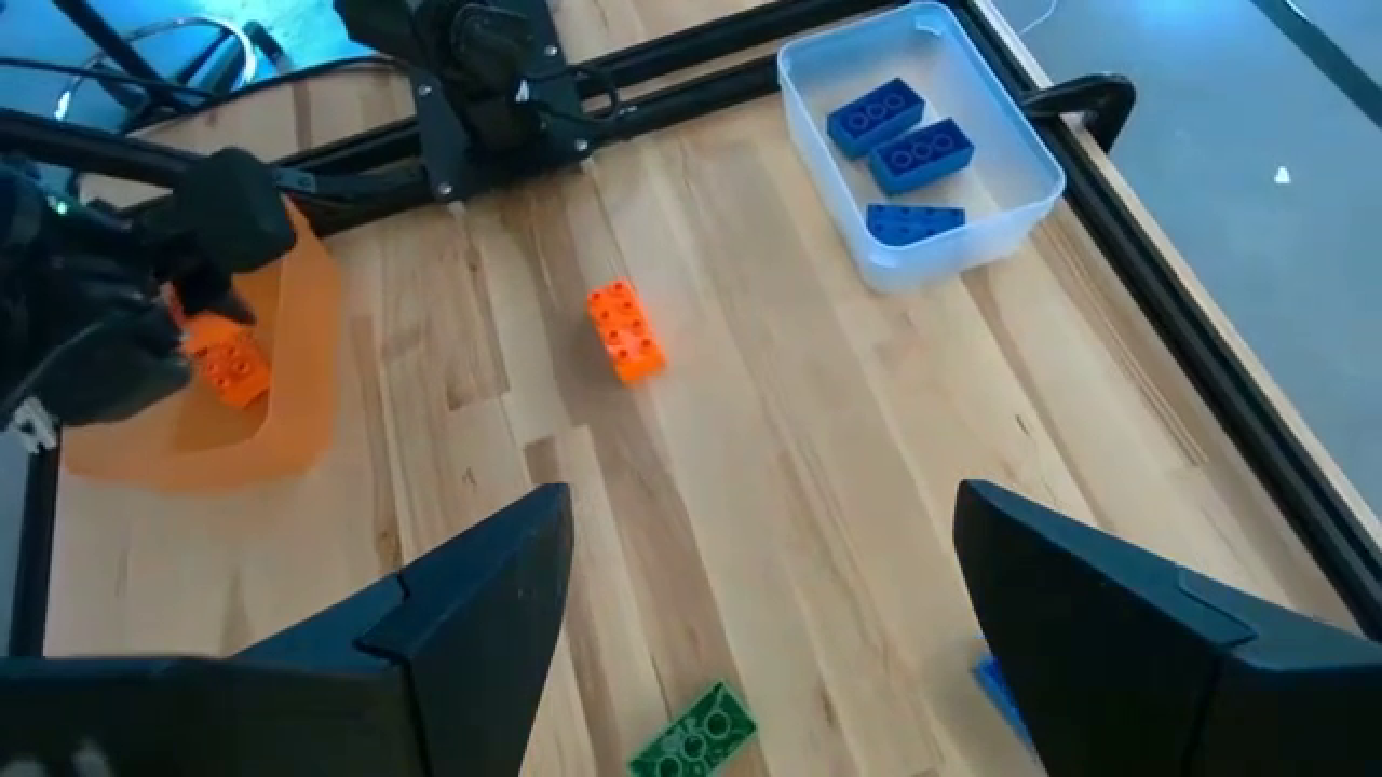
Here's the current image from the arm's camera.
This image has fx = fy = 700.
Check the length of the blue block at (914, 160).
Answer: Around 6.8 cm.
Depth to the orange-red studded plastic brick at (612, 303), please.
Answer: Around 46.2 cm.
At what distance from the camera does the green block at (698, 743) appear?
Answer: Around 35.7 cm.
